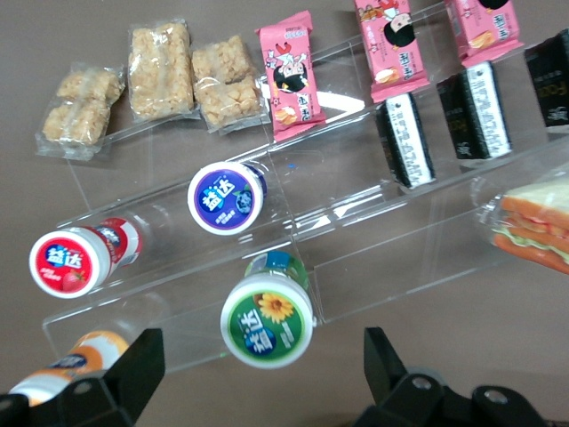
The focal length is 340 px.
move to the lid at x=226, y=196 in tool frame ... left by 1.4 inches, up by 2.1 inches, forward by 4.1 inches
